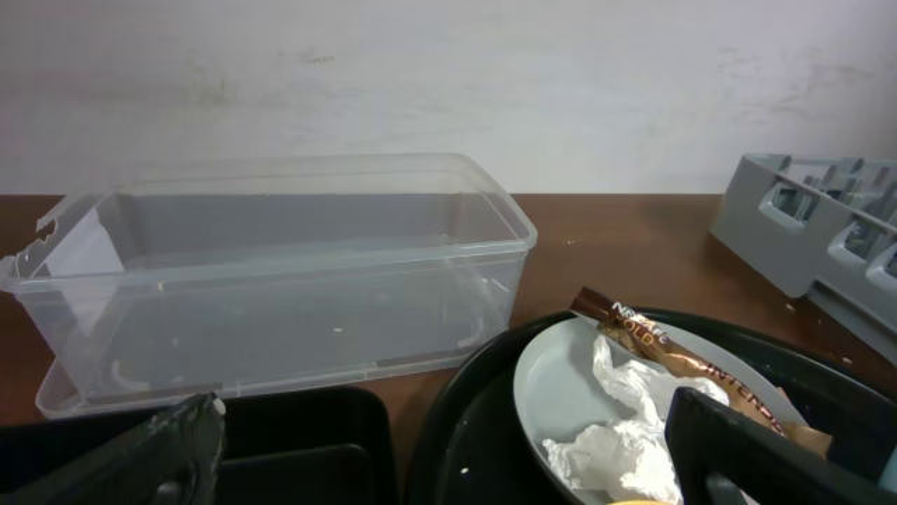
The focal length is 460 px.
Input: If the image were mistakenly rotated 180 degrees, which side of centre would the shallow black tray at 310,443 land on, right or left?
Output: right
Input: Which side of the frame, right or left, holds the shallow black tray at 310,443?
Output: left
